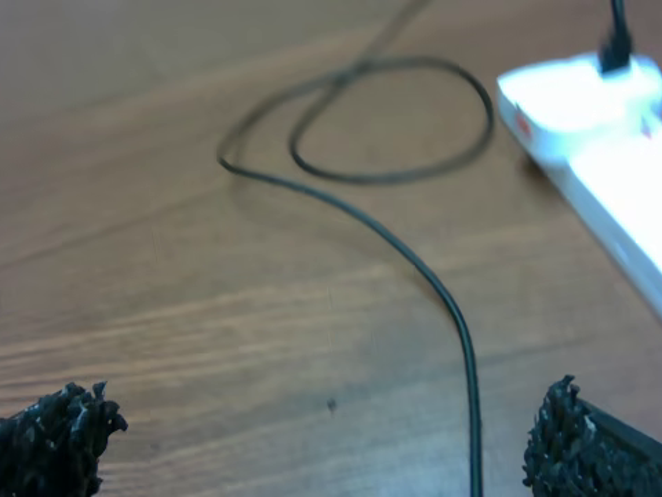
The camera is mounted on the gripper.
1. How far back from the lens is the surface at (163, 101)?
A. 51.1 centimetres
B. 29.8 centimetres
A. 51.1 centimetres
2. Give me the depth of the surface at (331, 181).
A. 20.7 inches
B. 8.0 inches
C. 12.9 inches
C. 12.9 inches
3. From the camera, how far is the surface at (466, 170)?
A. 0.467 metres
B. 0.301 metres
B. 0.301 metres
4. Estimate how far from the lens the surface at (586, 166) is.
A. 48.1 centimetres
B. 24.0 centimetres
B. 24.0 centimetres
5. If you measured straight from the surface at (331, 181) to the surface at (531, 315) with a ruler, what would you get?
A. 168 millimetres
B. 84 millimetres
A. 168 millimetres
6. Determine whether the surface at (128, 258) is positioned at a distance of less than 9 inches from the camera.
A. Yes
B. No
B. No
